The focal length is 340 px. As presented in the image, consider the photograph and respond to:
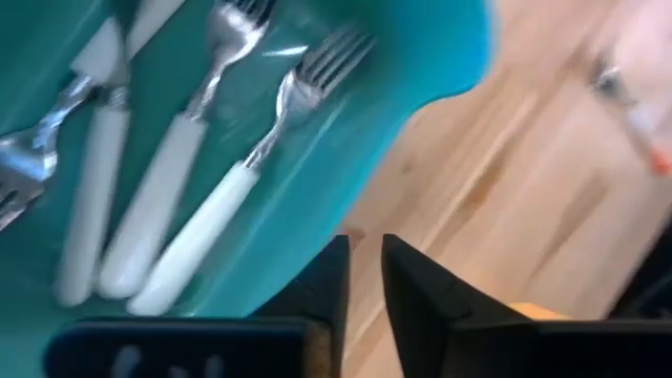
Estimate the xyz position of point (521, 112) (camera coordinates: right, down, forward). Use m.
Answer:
(0.130, -0.056, 0.240)

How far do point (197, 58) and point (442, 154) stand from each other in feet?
0.49

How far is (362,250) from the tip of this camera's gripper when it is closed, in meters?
0.10

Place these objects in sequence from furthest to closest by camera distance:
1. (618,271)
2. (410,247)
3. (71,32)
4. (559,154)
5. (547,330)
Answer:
1. (618,271)
2. (559,154)
3. (71,32)
4. (410,247)
5. (547,330)

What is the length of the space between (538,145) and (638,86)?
0.418 feet

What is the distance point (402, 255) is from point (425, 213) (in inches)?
5.52

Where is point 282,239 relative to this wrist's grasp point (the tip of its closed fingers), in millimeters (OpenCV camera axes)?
(-37, 5, 59)

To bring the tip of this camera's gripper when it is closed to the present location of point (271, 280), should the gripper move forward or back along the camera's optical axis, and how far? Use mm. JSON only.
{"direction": "forward", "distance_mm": 48}

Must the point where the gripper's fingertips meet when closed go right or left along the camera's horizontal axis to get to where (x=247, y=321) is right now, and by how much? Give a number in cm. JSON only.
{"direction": "left", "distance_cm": 2.0}

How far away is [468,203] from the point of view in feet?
0.77

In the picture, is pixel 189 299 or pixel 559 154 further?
pixel 559 154

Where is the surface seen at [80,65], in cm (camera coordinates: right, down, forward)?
(-9.9, -4.8, 12.9)

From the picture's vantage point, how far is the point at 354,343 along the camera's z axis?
0.22m

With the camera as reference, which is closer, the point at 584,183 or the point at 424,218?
the point at 424,218

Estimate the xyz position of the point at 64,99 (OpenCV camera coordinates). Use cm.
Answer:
(-10.6, -3.6, 13.0)

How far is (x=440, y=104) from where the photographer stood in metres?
0.21

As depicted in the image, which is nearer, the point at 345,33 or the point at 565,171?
the point at 345,33

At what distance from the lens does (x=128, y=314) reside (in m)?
0.15

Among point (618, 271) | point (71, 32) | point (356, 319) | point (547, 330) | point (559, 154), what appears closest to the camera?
point (547, 330)

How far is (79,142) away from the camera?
13.5 cm

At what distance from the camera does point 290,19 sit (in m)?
0.16

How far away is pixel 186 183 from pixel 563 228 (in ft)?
0.94

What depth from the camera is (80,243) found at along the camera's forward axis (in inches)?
5.39

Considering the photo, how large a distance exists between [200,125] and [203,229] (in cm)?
4.7

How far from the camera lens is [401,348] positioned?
0.08 m

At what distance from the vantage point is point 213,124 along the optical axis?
0.15 meters
